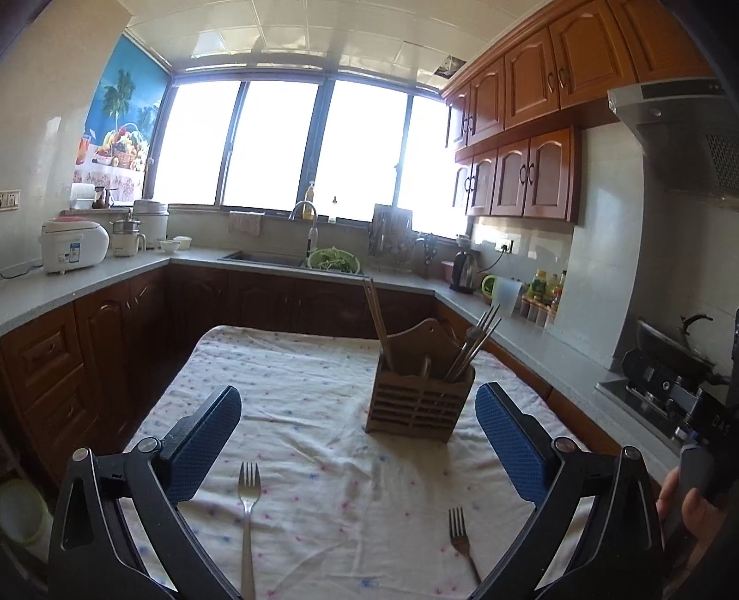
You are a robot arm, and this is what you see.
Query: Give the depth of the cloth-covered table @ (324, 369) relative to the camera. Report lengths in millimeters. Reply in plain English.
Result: Judging by eye, the cloth-covered table @ (324, 369) is 599 mm from the camera.
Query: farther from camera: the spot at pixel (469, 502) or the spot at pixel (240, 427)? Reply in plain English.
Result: Between the spot at pixel (469, 502) and the spot at pixel (240, 427), the one lying at greater depth is the spot at pixel (240, 427).
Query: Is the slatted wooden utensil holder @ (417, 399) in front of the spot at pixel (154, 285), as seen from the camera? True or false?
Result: true
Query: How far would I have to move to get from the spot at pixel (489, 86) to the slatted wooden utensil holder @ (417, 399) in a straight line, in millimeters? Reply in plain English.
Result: Measured point to point, the spot at pixel (489, 86) and the slatted wooden utensil holder @ (417, 399) are 1719 mm apart.
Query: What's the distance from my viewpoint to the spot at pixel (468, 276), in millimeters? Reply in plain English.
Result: In camera coordinates, the spot at pixel (468, 276) has a depth of 1515 mm.
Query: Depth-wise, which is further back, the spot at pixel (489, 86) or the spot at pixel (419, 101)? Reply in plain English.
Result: Seen from the camera, of the spot at pixel (489, 86) and the spot at pixel (419, 101) the further one is the spot at pixel (419, 101).
